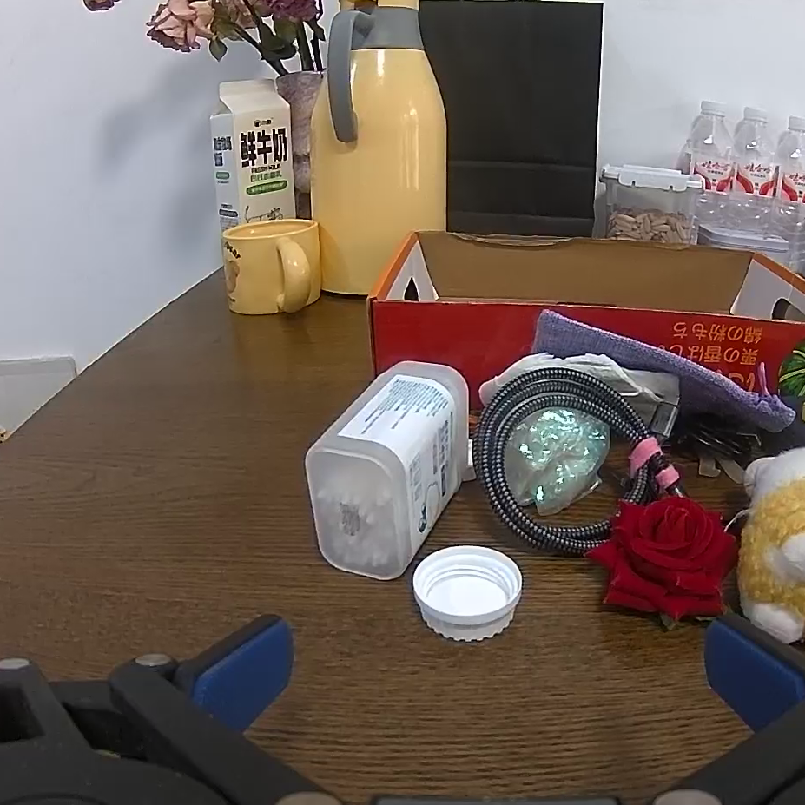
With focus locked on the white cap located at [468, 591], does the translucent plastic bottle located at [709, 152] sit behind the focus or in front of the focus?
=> Behind the focus
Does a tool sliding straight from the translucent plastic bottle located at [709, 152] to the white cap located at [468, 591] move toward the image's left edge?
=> Yes
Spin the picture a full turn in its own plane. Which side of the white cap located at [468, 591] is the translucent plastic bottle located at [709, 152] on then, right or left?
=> Right
